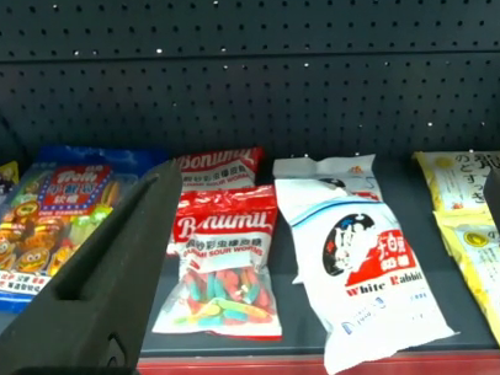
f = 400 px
**How much does the white candy bag at pixel column 373, row 303 measure along its longest side? [millimeters] Number only.**
181

**Give the depth of the yellow bag at pixel column 469, row 234 relative to the camera. [millimeters] Number only.**
476

**What's the white candy bag at pixel column 373, row 303's width? [millimeters] Number only.**
117

